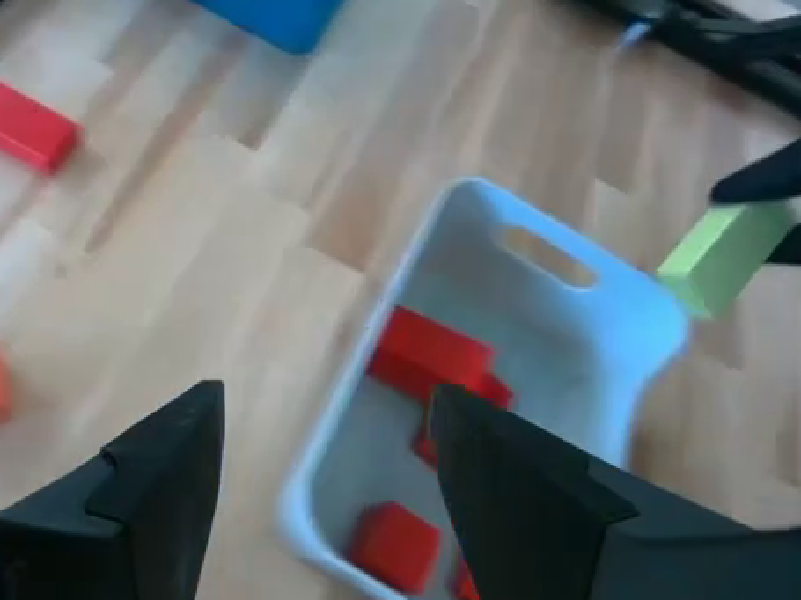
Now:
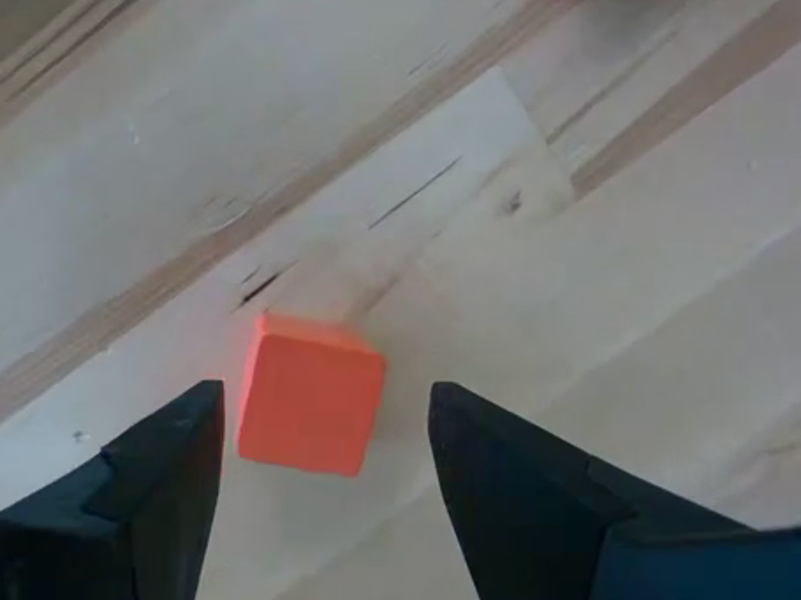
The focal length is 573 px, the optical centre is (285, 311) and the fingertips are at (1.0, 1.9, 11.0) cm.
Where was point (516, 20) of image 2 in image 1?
[21, 196]
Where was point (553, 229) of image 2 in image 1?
[87, 275]
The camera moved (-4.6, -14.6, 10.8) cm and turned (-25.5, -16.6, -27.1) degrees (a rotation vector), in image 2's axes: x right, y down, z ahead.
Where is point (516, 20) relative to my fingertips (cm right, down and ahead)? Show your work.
In image 1: (21, 196)
Lens distortion: small
Corrected for the turn = (21, 196) rotated by (25.5, 16.6, 27.1) degrees = (318, -185)
Shift in y = -185 - 20 = -205 px
Pixels from centre = -185 - 311 = -496 px
Depth = (focal length * move down - pixels from centre * move ahead) / shift = (573 * (-14.6) - (-496) * 10.8) / (-205) = (-8365.8 - (-5356.8)) / (-205) = -3009 / (-205) = 14.7 cm
Right of the camera ~ 6.0 cm
Down from the camera ~ -7.6 cm
Offset = (right, down, depth) - fingertips = (6.0, -7.6, 14.7) - (1.0, 1.9, 11.0) = (5.0, -9.5, 3.7) cm
Would the fingertips close on that exact spot? no
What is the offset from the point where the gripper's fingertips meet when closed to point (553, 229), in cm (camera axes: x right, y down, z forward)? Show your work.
In image 1: (87, 275)
Lens distortion: small
Corrected for the turn = (87, 275) rotated by (25.5, 16.6, 27.1) degrees = (346, -51)
Shift in y = -51 - 229 = -280 px
Pixels from centre = -51 - 311 = -362 px
Depth = (focal length * move down - pixels from centre * move ahead) / shift = (573 * (-14.6) - (-362) * 10.8) / (-280) = (-8365.8 - (-3909.6)) / (-280) = -4456.2 / (-280) = 15.9 cm
Right of the camera = (x - centre x) * depth / focal length = (553 - 285) * 15.9 / 573 = 7.4 cm
Down from the camera = (y - centre y) * depth / focal length = (229 - 311) * 15.9 / 573 = -2.3 cm
Offset = (right, down, depth) - fingertips = (7.4, -2.3, 15.9) - (1.0, 1.9, 11.0) = (6.4, -4.2, 4.9) cm
Would the fingertips close on that exact spot? no
